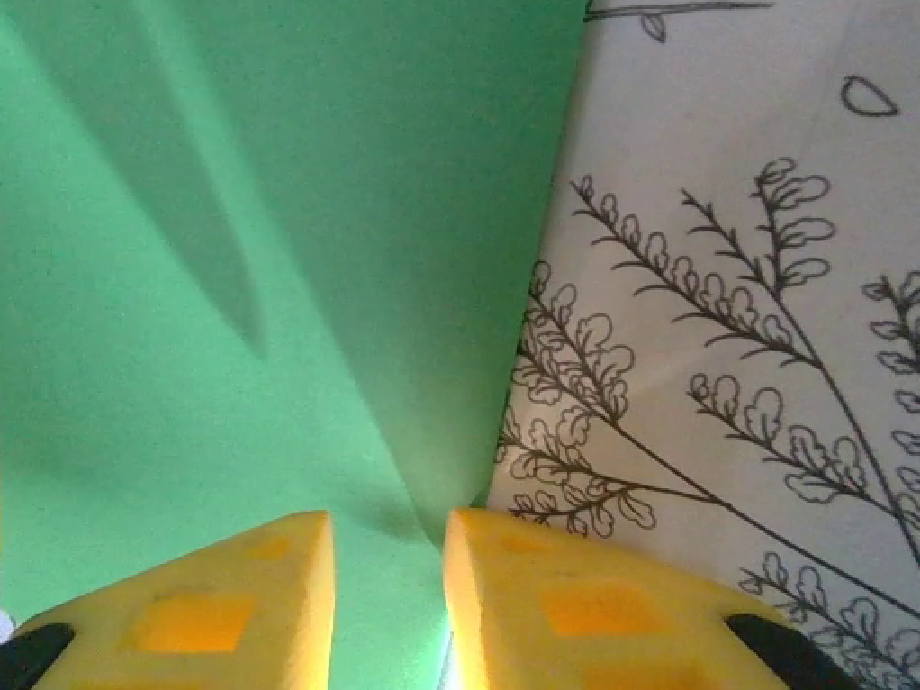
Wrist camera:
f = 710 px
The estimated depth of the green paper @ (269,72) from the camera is 3 in.
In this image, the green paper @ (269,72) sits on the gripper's left.
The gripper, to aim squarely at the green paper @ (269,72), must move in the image up.
